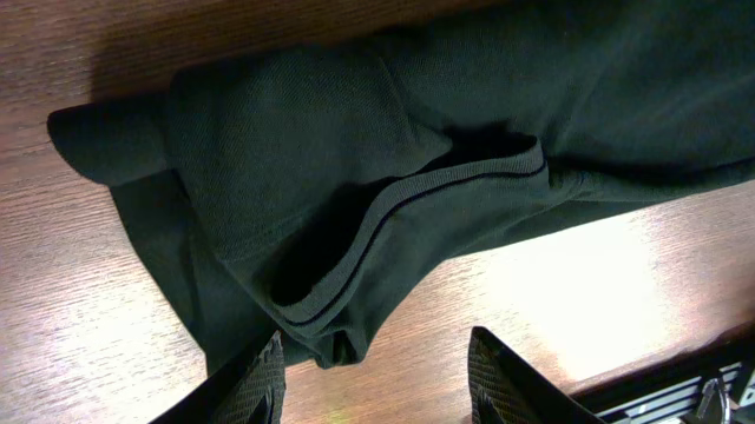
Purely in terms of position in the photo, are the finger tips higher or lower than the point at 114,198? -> Lower.
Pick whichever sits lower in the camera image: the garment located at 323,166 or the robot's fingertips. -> The robot's fingertips.
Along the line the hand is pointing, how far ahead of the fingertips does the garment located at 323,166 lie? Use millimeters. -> Roughly 75 mm.
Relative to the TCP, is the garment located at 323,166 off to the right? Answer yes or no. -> no
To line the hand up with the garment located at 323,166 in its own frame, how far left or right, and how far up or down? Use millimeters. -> Left by 21 mm, up by 21 mm.
